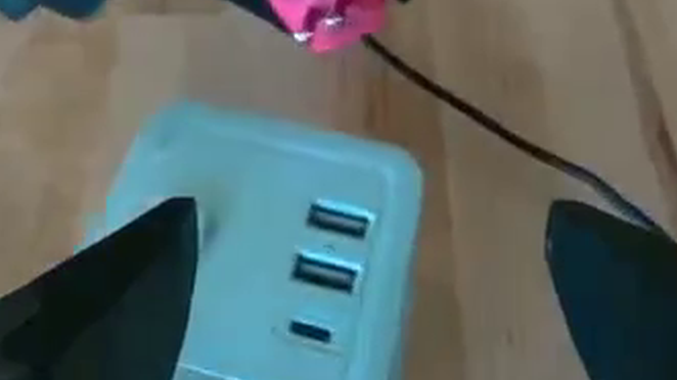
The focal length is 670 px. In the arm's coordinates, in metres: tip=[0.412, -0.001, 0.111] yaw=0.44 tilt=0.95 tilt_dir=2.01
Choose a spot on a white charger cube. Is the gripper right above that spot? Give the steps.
White charger cube: pixel (271, 274)
Spot straight below the gripper: (359, 292)
Offset right in the image ≈ -0.018 m
Offset up in the image ≈ 0.004 m
Image right, in the arm's axes = (cos(yaw), sin(yaw)) = (cos(0.44), sin(0.44)) = (0.905, 0.426)
Image up, in the arm's axes = (-sin(yaw), cos(yaw)) = (-0.426, 0.905)
Move = offset right × image right + offset up × image up = -0.018 × (0.905, 0.426) + 0.004 × (-0.426, 0.905) = (-0.018, -0.004) m
Target = tip + move = (0.412, -0.001) + (-0.018, -0.004) = (0.394, -0.005) m
Length of the move = √((-0.018)² + (-0.004)²) = 0.018 m
Lined up (within 0.02 m)? 0.018 < 0.02, so yes
